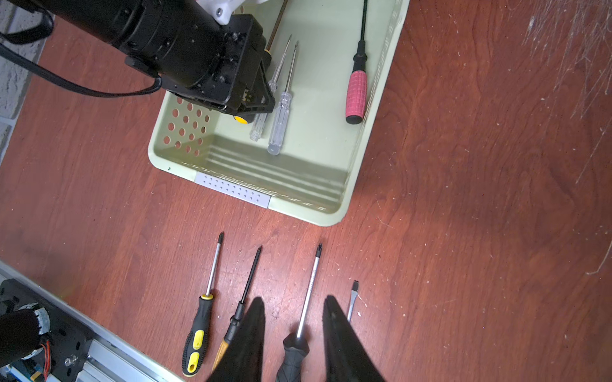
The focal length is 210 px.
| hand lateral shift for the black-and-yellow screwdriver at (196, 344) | 12.4 cm to the left. |
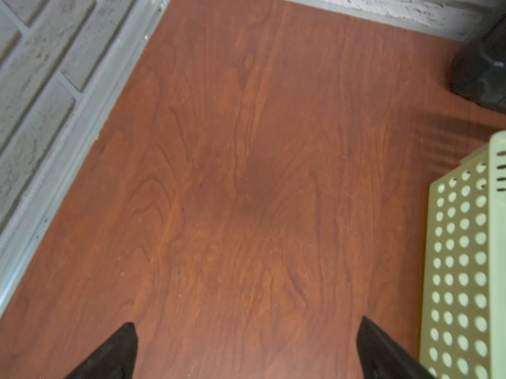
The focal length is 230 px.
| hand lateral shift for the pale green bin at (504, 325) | 24.8 cm to the right. |
